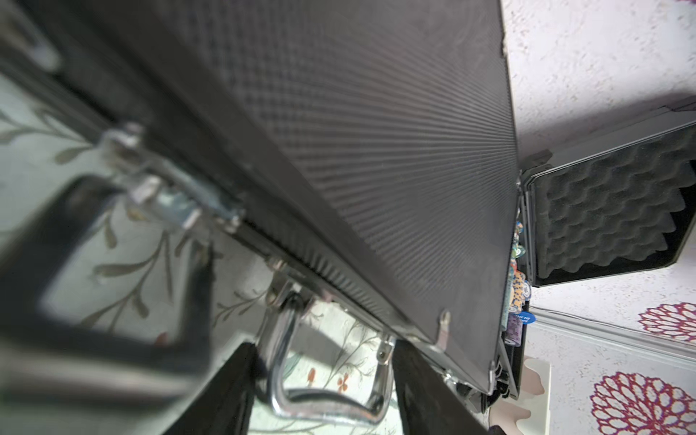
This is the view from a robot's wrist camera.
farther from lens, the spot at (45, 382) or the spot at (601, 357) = spot at (601, 357)
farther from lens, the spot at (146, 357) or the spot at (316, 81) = spot at (146, 357)
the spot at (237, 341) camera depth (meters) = 0.097
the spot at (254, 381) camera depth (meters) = 0.083
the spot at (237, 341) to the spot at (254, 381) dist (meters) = 0.020
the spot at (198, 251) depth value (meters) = 0.084
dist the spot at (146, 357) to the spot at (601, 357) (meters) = 1.026
